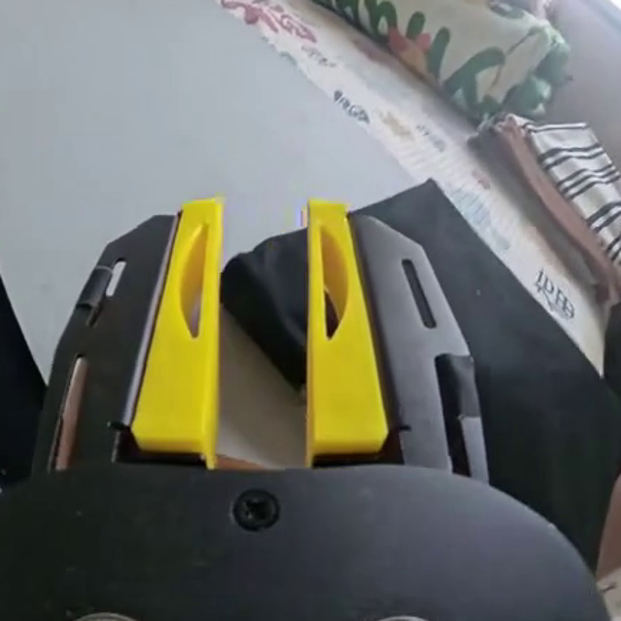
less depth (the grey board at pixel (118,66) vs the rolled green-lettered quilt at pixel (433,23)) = The grey board.
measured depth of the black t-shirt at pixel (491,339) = 636 millimetres.
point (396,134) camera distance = 1114 millimetres.
